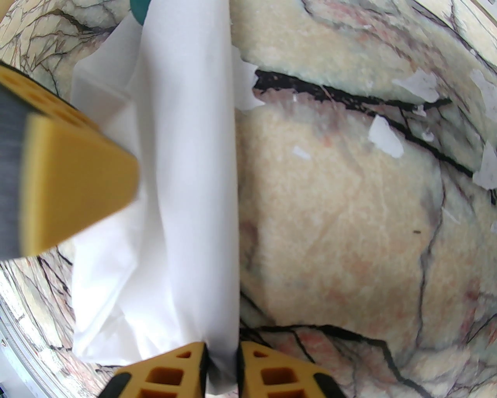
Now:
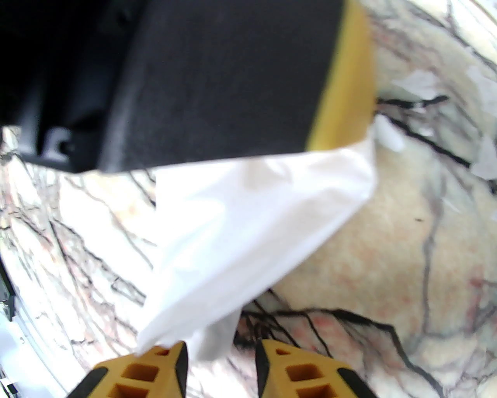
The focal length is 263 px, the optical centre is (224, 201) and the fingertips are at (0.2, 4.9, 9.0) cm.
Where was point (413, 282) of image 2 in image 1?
[408, 297]
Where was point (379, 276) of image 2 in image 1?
[372, 291]
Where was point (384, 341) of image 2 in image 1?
[375, 356]
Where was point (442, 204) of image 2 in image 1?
[441, 215]
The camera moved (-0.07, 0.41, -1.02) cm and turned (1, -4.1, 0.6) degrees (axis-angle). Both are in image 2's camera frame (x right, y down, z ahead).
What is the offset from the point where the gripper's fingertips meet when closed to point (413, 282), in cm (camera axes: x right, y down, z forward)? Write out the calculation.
Match in image 1: (408, 297)
Lens distortion: small
Corrected for the turn = (408, 297) rotated by (-1, 4.1, -0.6) degrees = (440, 306)
Parallax in x = 440 - 413 = 27 px
Pixels from centre = 440 - 224 = 216 px
Depth = (focal length * move right - pixels from centre * move ahead) / parallax = (263 * (-0.07) - 216 * (-1.02)) / 27 = (-18.41 - (-220.32)) / 27 = 201.91 / 27 = 7.5 cm
Right of the camera: about 7.2 cm
Down from the camera: about 3.1 cm
Offset = (right, down, depth) - fingertips = (7.2, 3.1, 7.5) - (0.2, 4.9, 9.0) = (7.0, -1.8, -1.5) cm
Between the fingers? no
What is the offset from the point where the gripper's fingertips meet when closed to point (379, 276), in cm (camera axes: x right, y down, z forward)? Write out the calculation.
Match in image 1: (372, 291)
Lens distortion: too large to triangulate
Depth by eye: about 8.2 cm
Right of the camera: about 5.9 cm
Down from the camera: about 2.8 cm
Offset = (right, down, depth) - fingertips = (5.9, 2.8, 8.2) - (0.2, 4.9, 9.0) = (5.7, -2.1, -0.8) cm
Between the fingers? no
